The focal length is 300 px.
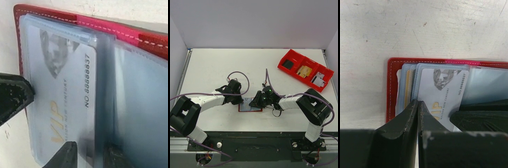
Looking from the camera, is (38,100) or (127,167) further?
(38,100)

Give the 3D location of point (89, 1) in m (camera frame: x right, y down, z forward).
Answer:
(0.003, -0.036, 0.136)

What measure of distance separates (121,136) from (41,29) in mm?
65

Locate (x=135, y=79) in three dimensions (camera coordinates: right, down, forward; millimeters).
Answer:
(20, -1, 116)

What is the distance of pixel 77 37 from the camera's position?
129 mm

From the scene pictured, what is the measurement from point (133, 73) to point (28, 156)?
0.163 m

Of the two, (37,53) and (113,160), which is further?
(37,53)

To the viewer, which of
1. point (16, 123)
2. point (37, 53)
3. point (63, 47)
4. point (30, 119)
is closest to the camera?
point (63, 47)

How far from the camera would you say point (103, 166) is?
0.140m

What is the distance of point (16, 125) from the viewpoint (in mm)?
248

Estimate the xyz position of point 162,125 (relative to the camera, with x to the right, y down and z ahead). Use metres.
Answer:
(0.029, 0.016, 0.109)

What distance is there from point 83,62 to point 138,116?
0.034 metres

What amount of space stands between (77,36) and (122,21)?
2.0cm

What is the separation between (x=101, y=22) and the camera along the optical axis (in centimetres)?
12.9

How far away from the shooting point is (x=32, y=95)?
17.1 cm

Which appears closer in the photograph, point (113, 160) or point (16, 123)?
point (113, 160)

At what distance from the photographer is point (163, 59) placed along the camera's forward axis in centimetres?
10.7

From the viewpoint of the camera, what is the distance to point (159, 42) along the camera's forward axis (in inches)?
4.25

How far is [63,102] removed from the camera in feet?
0.494

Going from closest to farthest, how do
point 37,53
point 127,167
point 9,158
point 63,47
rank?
point 127,167 < point 63,47 < point 37,53 < point 9,158

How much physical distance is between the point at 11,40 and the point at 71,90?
3.35 inches

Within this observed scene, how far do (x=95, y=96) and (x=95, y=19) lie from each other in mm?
34

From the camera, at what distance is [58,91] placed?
0.498 ft
